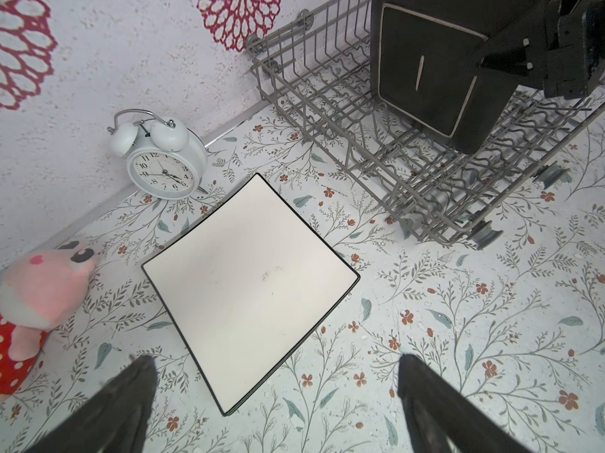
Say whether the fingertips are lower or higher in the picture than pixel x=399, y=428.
higher
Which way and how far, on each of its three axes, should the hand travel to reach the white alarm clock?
left: 15.1cm; up: 1.2cm; forward: 29.6cm
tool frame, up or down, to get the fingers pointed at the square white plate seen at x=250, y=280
down
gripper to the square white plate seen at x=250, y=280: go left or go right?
left
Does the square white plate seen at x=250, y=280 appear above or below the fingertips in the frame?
above
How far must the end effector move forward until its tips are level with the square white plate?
22.7cm
